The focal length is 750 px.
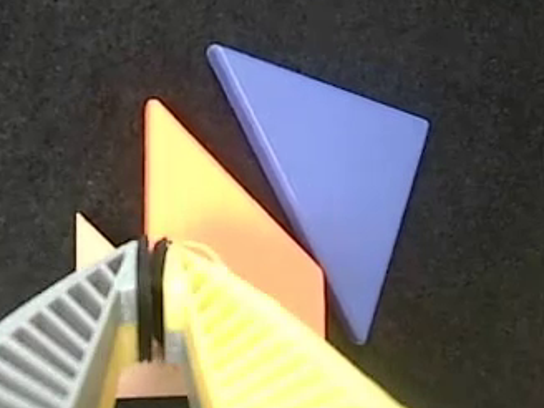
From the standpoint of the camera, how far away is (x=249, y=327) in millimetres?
108

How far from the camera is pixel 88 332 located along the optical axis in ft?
0.35

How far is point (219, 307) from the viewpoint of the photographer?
113 millimetres

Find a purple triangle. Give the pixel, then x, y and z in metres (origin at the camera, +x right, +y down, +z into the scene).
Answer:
(332, 170), at (0.012, -0.007, 0.153)

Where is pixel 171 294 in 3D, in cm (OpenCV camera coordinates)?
(-1.6, 1.4, 11.9)

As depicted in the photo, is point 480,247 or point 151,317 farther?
point 480,247

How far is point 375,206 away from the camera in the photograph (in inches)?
6.09

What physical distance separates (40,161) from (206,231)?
3.6 cm

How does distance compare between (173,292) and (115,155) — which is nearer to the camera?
(173,292)

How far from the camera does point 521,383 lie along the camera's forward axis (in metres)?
0.17

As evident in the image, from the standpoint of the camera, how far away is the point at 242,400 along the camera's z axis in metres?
0.09

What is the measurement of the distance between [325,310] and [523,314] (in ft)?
0.14

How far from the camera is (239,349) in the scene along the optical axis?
10.4 cm

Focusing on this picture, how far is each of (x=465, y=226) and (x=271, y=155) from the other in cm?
4.7

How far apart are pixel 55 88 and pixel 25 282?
3.9 centimetres

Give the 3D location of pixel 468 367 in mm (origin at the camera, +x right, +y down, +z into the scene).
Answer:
(40, 34, 167)

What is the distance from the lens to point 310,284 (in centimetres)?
15.1

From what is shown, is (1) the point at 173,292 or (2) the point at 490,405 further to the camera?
(2) the point at 490,405
